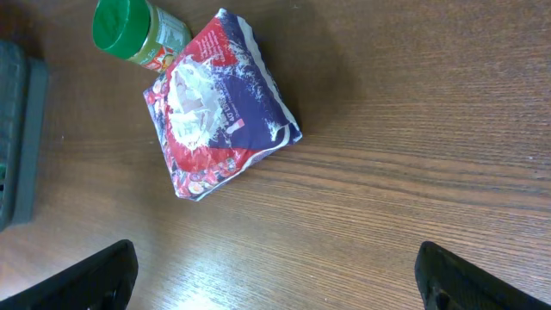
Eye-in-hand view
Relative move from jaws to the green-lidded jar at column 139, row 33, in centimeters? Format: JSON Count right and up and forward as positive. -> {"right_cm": -13.4, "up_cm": 6.6, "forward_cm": 22.7}
